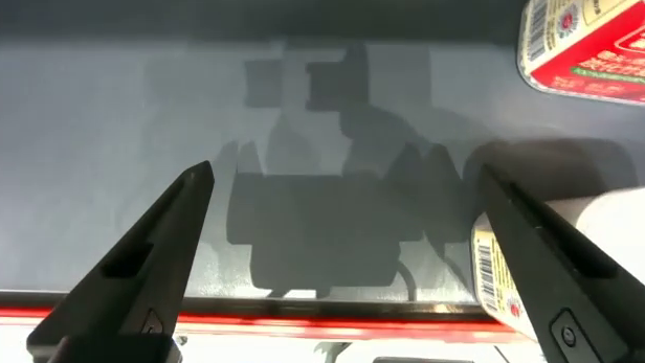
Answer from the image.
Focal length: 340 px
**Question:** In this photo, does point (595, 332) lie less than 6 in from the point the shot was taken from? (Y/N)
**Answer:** Y

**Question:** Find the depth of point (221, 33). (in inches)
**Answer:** 7.0 in

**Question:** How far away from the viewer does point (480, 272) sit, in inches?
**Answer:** 6.2 in

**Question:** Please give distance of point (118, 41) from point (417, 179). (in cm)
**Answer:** 17.0 cm

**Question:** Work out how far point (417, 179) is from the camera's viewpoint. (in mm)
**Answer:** 169 mm

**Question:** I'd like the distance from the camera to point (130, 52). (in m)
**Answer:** 0.178 m

